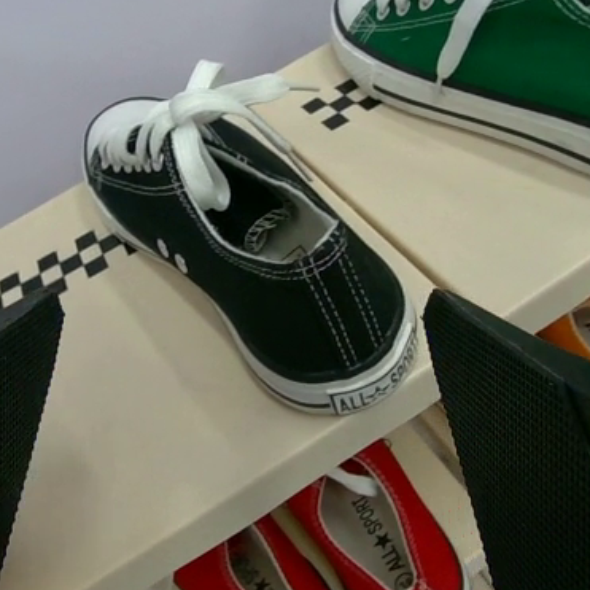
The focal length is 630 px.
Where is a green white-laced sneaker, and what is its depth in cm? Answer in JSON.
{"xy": [549, 37], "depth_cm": 25.7}
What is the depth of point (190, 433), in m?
0.242
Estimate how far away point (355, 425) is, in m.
0.224
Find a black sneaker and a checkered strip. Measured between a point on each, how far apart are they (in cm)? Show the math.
Black sneaker: pixel (315, 312), depth ≈ 18.9 cm
Checkered strip: pixel (93, 248), depth ≈ 35.3 cm
Gap in the image plane ≈ 11.1 cm
Depth gap = 35.3 − 18.9 = 16.4 cm
Distance = √(gap in the image plane² + depth gap²) = √(11.1² + 16.4²) = 19.8 cm
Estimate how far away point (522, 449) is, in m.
0.103
